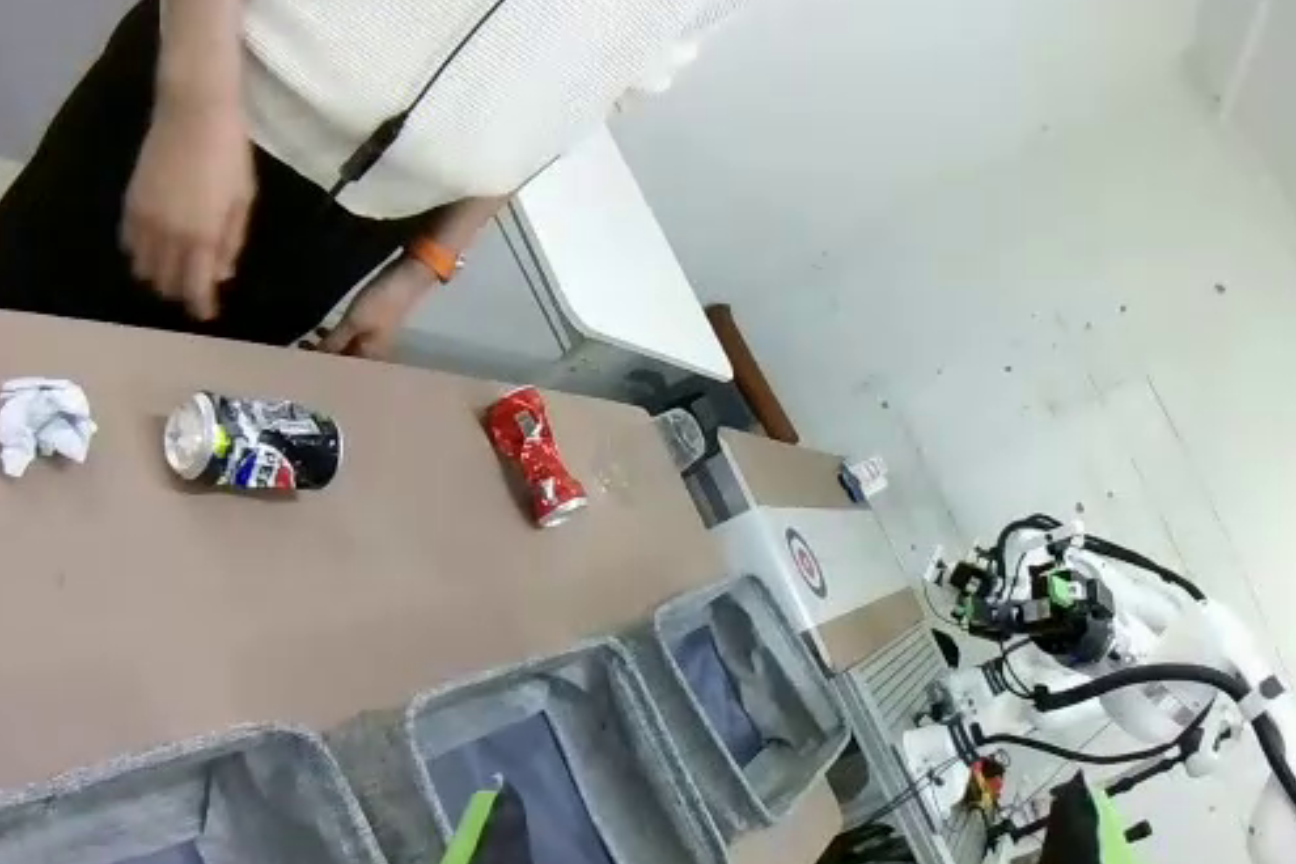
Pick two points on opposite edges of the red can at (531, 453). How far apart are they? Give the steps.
True size ~ 12.7 cm
Endpoints: (505, 393), (562, 520)
Size in pixels = sqrt((562 - 505)**2 + (520 - 393)**2) = 139 px
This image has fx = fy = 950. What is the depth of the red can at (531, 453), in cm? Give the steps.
Distance = focal length * true size / size in pixels = 950 * 12.7 / 139 = 86.8 cm
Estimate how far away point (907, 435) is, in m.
3.701
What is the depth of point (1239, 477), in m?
3.249
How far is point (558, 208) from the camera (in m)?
1.295
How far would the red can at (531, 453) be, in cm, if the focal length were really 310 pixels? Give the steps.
Distance = focal length * true size / size in pixels = 310 * 12.7 / 139 = 28.3 cm
